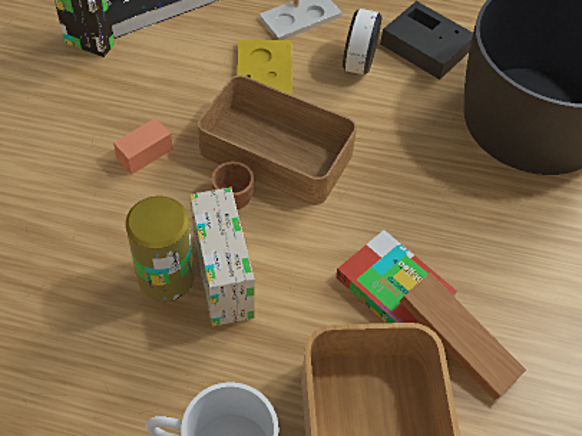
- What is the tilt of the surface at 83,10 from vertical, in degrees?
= 0
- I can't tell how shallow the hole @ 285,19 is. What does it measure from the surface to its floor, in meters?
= 0.005
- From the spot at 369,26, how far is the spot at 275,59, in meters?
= 0.141
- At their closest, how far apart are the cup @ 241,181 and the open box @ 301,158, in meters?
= 0.009
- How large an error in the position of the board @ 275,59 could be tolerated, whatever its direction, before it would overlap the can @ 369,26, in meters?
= 0.069
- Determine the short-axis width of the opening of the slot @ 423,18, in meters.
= 0.022
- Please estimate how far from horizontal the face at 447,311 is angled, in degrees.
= 11
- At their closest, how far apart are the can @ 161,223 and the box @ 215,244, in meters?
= 0.008
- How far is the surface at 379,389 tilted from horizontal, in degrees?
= 0
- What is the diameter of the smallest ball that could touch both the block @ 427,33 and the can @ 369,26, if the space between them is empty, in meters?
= 0.009
